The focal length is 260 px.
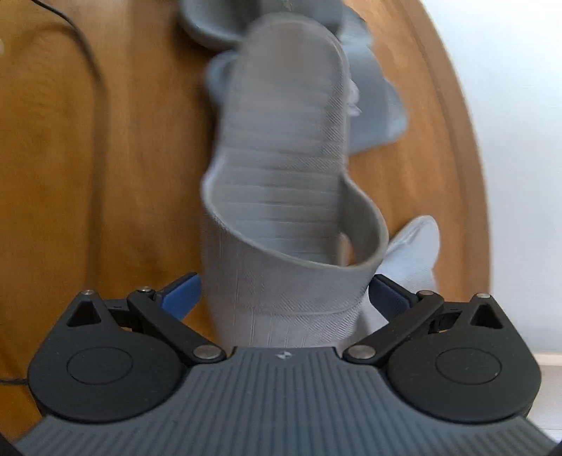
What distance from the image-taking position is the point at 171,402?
0.040 metres

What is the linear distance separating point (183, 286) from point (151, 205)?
70 millimetres

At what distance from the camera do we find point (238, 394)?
4.5 centimetres

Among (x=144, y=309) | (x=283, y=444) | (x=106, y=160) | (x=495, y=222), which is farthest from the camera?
(x=495, y=222)

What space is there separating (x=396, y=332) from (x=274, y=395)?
41mm

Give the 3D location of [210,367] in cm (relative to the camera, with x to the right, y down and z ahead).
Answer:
(-1.8, 3.5, 5.3)

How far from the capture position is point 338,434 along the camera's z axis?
0.035m

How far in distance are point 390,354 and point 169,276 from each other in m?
0.139

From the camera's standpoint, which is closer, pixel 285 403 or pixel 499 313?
pixel 285 403

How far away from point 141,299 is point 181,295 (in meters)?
0.023

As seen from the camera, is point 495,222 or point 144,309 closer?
point 144,309

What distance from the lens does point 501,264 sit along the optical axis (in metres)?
0.459

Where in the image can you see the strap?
(281, 308)

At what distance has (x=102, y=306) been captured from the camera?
0.070 m

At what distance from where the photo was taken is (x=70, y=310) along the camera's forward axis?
0.211 ft

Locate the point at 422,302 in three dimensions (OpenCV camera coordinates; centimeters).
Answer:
(4.9, 2.9, 8.0)

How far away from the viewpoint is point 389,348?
0.060m

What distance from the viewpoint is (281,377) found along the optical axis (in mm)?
51
